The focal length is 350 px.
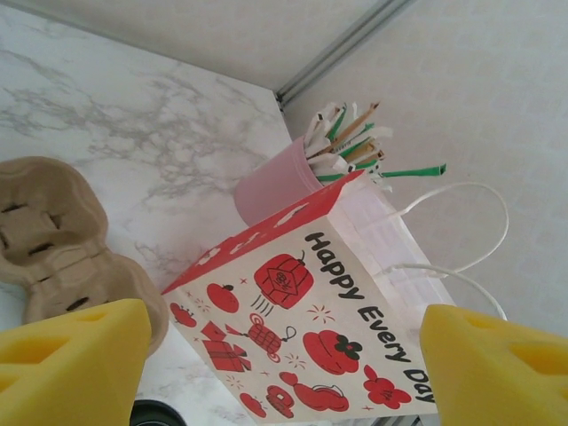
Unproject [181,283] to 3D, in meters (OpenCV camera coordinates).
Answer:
(-0.111, 0.079, 0.381)

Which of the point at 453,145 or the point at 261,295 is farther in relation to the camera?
the point at 453,145

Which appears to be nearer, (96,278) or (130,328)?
(130,328)

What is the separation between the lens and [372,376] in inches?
12.33

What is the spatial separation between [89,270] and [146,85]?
0.34 m

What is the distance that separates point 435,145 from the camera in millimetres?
655

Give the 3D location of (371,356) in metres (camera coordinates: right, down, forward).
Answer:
(0.077, 0.126, 0.302)

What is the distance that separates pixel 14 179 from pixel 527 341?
1.230 ft

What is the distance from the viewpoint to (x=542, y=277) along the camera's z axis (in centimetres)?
55.6

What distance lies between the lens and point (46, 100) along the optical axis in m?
0.42

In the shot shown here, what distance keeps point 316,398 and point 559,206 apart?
0.48 m

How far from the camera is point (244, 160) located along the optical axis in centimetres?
63.6

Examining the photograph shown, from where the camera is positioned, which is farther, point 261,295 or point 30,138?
point 30,138

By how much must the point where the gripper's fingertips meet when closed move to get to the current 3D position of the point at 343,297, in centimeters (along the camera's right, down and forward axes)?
(4.9, 4.0, 18.7)

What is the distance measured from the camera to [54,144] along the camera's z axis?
404 mm

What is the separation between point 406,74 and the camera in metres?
0.68

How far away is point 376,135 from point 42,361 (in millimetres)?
352

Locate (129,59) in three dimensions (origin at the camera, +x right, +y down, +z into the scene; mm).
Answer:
(-240, -237, 538)

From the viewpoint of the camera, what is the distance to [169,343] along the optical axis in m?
0.40

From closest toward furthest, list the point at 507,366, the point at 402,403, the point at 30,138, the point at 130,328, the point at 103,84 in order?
the point at 507,366 < the point at 130,328 < the point at 402,403 < the point at 30,138 < the point at 103,84

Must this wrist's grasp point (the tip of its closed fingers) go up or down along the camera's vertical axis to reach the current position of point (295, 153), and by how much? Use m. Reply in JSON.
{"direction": "up", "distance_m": 0.111}

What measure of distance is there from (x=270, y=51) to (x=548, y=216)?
1.926 feet

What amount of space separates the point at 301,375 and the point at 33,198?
319 millimetres

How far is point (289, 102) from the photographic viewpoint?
0.87 m

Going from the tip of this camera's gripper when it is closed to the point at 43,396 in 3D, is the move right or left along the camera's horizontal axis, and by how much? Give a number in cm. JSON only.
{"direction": "left", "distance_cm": 4.0}

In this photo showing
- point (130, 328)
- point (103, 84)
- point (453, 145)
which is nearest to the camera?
point (130, 328)

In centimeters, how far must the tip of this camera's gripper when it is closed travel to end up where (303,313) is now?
22.2
